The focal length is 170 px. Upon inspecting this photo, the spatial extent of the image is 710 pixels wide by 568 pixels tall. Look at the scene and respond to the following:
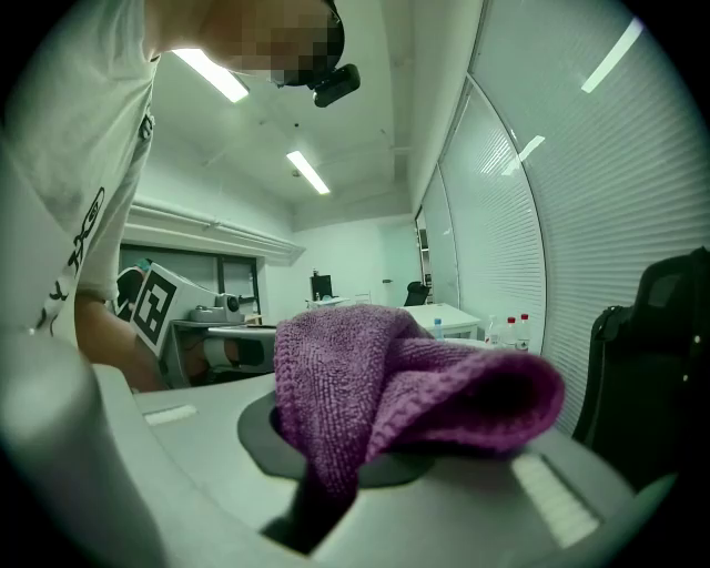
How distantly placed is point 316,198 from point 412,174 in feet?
7.99

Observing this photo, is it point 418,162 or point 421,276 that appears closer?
point 418,162

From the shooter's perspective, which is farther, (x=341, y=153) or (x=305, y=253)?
(x=305, y=253)

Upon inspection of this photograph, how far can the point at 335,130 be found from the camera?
2.15 m

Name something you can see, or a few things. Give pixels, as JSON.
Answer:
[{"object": "cloth", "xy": [388, 389]}]

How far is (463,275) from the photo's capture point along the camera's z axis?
1523mm

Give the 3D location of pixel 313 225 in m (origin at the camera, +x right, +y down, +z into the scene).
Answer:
(-0.988, -1.372, 4.205)

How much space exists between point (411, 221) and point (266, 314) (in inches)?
156.91

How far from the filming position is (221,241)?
2.41m

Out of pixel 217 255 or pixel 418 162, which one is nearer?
pixel 418 162

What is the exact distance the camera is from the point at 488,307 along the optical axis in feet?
3.54

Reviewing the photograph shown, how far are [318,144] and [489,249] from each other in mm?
2972

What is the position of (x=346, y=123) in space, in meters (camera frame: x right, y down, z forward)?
(-0.069, -2.373, 2.025)

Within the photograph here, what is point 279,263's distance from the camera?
3964 millimetres

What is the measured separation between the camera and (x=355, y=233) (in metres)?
4.00

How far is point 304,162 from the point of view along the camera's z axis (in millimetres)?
2098

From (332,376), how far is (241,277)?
388.6cm

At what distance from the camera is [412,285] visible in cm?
262.8
